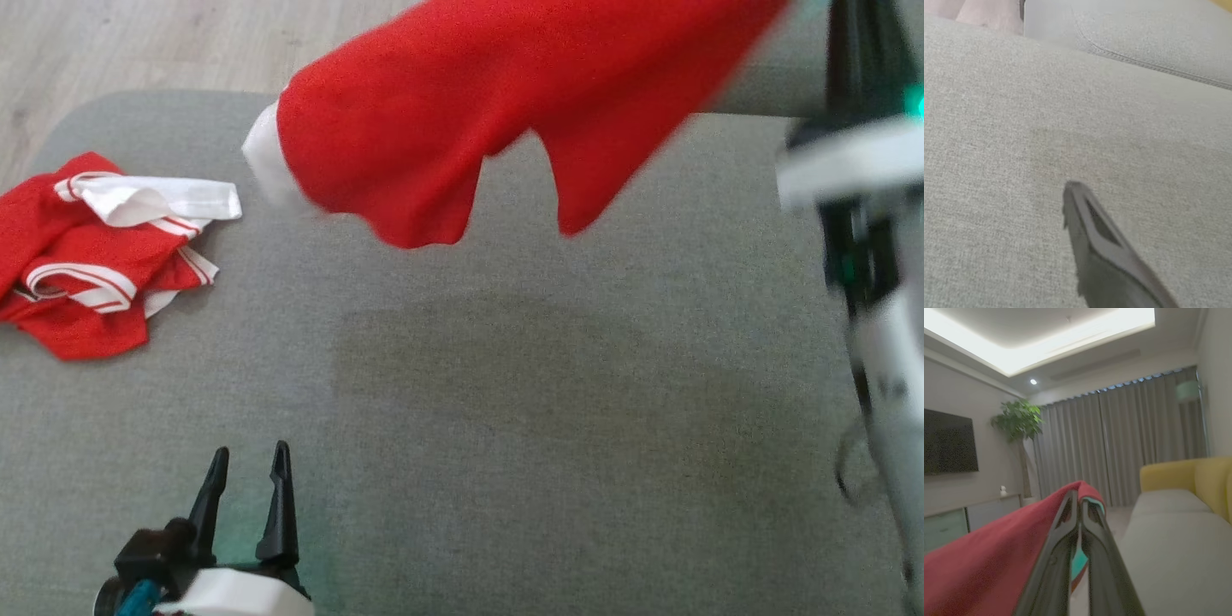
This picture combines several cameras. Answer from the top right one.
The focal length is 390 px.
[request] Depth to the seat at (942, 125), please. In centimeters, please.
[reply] 22.6 cm
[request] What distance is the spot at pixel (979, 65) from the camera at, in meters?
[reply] 0.312 m
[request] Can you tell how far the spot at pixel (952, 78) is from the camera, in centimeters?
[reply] 27.7 cm
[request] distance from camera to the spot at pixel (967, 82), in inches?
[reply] 11.0 in
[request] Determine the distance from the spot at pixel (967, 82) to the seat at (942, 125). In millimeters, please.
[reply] 64 mm
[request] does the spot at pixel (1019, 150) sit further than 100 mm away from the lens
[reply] Yes
